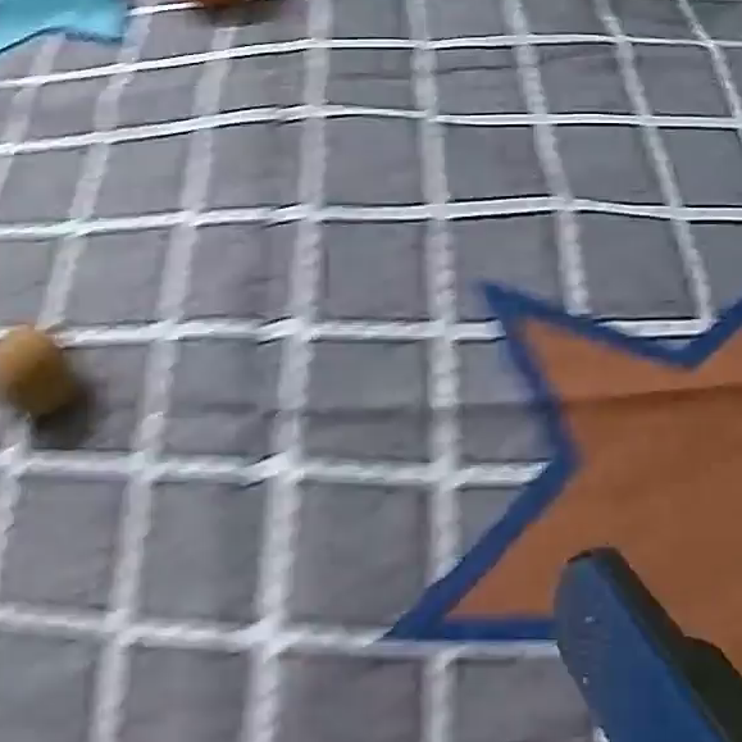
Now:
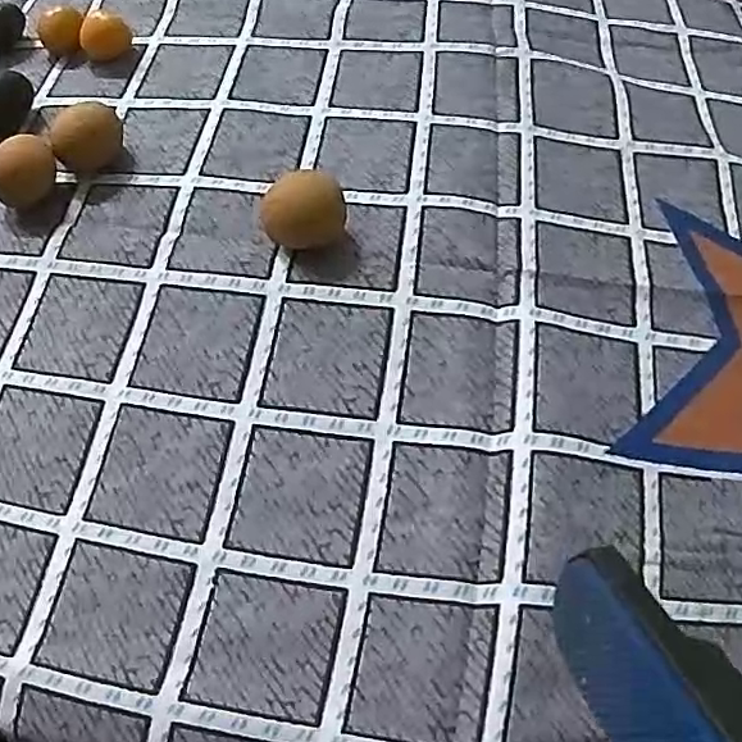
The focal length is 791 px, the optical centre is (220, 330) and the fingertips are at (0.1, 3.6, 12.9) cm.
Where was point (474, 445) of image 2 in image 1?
[214, 644]
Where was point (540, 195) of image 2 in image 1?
[321, 300]
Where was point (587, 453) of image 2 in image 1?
[353, 644]
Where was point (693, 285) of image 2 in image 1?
[519, 391]
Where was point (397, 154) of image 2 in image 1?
[155, 272]
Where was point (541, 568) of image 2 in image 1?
out of view
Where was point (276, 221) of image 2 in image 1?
[1, 385]
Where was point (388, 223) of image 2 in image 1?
[136, 365]
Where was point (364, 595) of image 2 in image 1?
out of view
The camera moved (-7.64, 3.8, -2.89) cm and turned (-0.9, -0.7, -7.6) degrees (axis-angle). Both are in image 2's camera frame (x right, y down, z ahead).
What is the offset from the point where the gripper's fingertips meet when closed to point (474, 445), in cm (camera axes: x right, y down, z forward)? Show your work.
In image 1: (214, 644)
Lens distortion: significant, but it mostly cancels in the depth
With the camera's turn undone = (214, 644) rotated by (0.9, 0.7, 7.6) degrees = (183, 627)
Disparity in x = 183 − 474 = -291 px
Pixels from centre = 183 − 220 = -37 px
Depth = (focal length × move right − pixels from centre × move ahead) ÷ disparity = (791 × (-7.64) − (-37) × (-2.89)) ÷ (-291) = (-6043.24 − 106.93) ÷ (-291) = -6150.17 ÷ (-291) = 21.1 cm
Right of the camera ≈ 7.1 cm
Down from the camera ≈ 3.2 cm
From the fingertips = (right, down, depth) − fingertips = (7.1, 3.2, 21.1) − (0.1, 3.6, 12.9) = (7.0, -0.4, 8.2) cm
Between the fingers? no
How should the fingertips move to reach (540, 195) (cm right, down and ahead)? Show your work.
In image 1: (321, 300)
Lens distortion: too large to triangulate
Depth ≈ 25.0 cm
Right of the camera ≈ 10.8 cm
Down from the camera ≈ -4.6 cm
From the fingertips = (right, down, depth) − fingertips = (10.8, -4.6, 25.0) − (0.1, 3.6, 12.9) = (10.7, -8.2, 12.1) cm
Between the fingers? no
